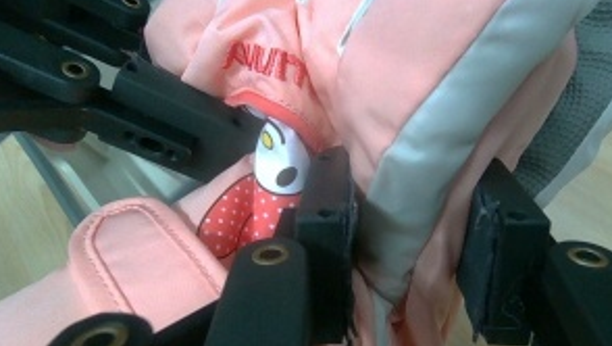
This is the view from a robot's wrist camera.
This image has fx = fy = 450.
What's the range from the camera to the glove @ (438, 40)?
Somewhere near 7.0 cm.
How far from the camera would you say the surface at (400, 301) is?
It's roughly 9.2 cm from the lens.
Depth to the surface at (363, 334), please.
I'd estimate 8.6 cm.
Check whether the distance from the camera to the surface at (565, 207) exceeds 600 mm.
no
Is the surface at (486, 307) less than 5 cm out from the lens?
no
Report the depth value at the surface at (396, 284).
The depth is 9.1 cm.
